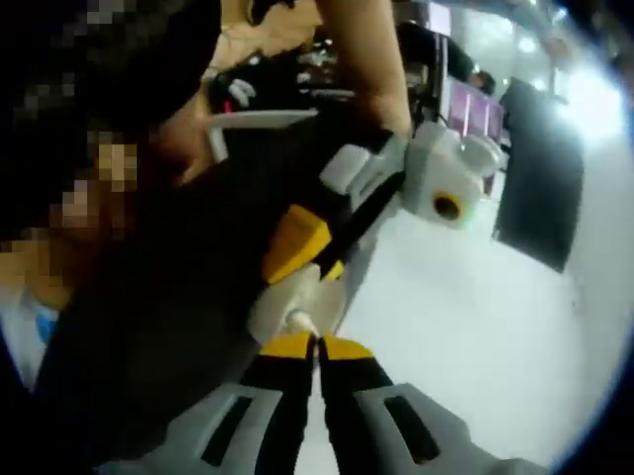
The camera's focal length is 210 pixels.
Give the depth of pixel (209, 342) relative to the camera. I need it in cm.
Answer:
about 10.0 cm
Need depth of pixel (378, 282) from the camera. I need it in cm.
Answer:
about 87.8 cm
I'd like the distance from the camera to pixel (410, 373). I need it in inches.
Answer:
about 23.2 in
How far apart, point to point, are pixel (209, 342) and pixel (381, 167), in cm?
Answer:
about 15.1 cm
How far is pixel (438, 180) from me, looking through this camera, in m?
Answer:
about 0.125 m
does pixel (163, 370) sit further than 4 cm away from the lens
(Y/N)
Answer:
Y
